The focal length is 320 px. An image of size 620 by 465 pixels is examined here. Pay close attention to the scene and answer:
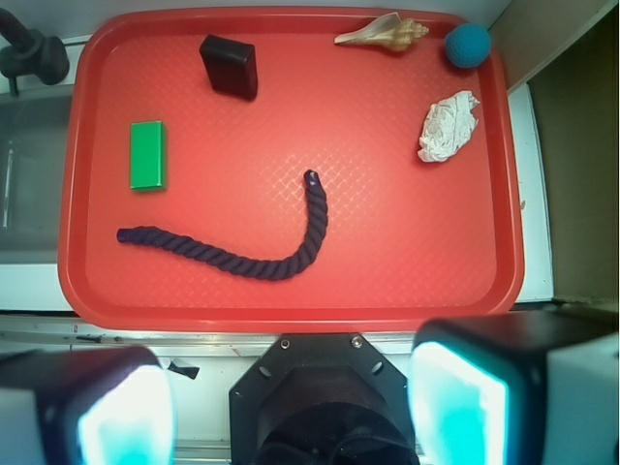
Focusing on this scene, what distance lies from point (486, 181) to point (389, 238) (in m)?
0.11

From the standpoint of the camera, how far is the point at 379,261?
0.951ft

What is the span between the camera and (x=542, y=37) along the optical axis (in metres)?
0.24

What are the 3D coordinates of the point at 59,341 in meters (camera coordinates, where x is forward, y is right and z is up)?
(0.287, -0.223, -0.099)

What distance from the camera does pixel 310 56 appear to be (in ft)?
0.99

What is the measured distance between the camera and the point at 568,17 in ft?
0.68

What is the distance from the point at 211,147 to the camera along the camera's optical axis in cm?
29.3

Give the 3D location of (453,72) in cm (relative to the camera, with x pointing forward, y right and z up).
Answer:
(30.8, 16.0, 16.6)

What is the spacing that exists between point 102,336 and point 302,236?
20.7 centimetres

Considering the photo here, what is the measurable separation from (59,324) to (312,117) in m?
0.31

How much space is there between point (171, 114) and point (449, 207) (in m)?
0.28

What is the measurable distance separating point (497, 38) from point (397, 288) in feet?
0.87

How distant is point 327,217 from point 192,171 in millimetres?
131

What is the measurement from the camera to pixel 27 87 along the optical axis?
0.998 ft

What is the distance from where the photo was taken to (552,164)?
0.967 feet

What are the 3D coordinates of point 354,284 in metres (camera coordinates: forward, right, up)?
(0.288, 0.054, -0.042)

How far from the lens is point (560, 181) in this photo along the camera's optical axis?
11.30 inches

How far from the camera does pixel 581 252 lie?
0.27 metres
